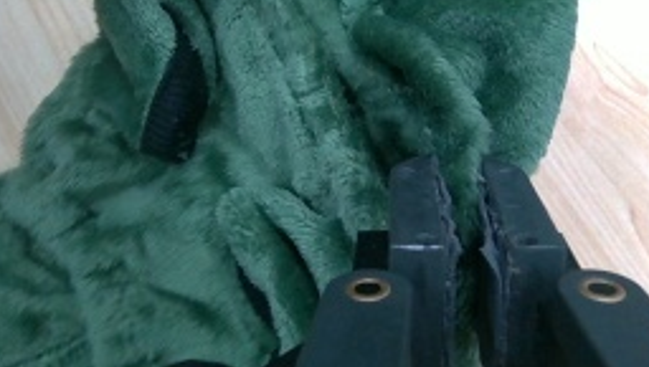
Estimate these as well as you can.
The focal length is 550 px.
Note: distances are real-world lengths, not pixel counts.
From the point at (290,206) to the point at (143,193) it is 66 mm.
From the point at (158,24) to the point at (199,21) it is 13 mm.
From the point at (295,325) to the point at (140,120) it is 86 mm.
